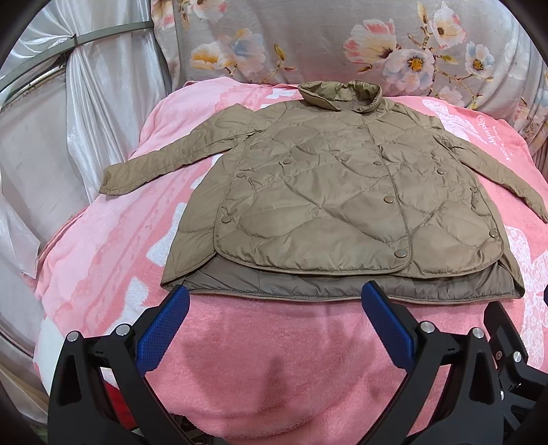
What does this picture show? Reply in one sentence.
It shows a quilted olive-tan jacket laid out flat on a pink blanket, with a robot's black and blue grippers in front of it.
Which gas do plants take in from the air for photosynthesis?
Carbon dioxide
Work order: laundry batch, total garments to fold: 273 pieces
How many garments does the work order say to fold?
273 pieces
Tell me how far it is between the tan quilted jacket at (x=329, y=192) and the pink blanket at (x=257, y=359). Answer in centimetres.
Somewhere around 20.9 cm.
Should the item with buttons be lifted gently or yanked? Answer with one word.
Gently
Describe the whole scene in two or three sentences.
An olive-tan quilted jacket is spread out with its sleeves stretched to the sides on a pink and white blanket. A floral fabric hangs behind it, and shiny pale curtains hang on the left near a rail. Two black gripper arms with blue pads reach in from the bottom.
